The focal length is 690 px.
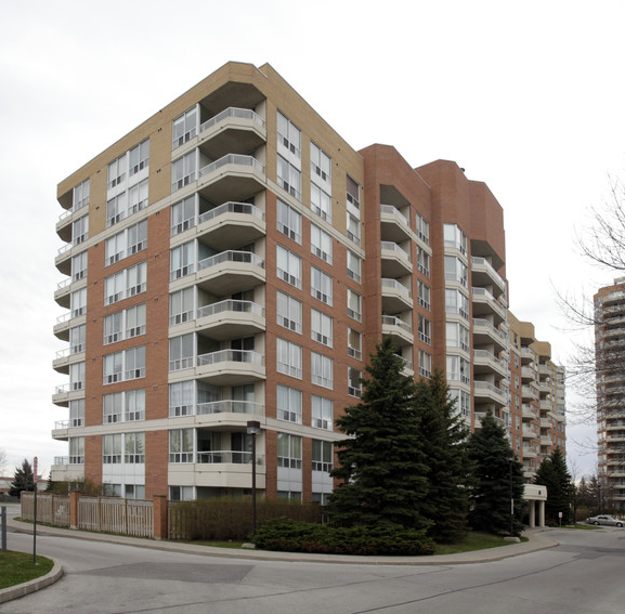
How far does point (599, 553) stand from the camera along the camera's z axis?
3470 centimetres

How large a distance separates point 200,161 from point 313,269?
28.7 ft

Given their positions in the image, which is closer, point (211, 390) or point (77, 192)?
point (211, 390)

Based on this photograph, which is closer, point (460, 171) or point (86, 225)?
point (86, 225)

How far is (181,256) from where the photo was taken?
119ft

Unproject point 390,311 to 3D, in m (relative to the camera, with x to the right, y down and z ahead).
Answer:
(5.41, 0.29, 48.20)

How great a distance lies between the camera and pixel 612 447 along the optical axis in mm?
22267

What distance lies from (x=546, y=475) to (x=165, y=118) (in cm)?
5692

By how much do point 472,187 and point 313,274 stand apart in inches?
984

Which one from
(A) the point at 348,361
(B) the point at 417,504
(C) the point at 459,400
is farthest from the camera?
(C) the point at 459,400

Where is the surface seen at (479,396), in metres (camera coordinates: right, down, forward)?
(13.57, 7.31, 56.66)

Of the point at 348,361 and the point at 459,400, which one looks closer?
the point at 348,361

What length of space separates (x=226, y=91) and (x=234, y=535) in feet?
72.2

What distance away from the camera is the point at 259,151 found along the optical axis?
36.9 meters

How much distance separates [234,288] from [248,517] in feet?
39.6

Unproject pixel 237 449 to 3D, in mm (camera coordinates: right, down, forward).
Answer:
(-3736, 7141, 34755)

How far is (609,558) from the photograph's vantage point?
105 feet

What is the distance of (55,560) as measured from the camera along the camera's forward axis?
17631 millimetres

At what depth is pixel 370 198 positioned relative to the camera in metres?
46.3

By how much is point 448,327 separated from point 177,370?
24.0 m

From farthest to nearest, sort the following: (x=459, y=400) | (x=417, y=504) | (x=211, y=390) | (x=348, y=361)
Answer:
1. (x=459, y=400)
2. (x=348, y=361)
3. (x=211, y=390)
4. (x=417, y=504)

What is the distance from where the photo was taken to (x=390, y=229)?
4763 cm

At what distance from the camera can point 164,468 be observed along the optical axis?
34.9m
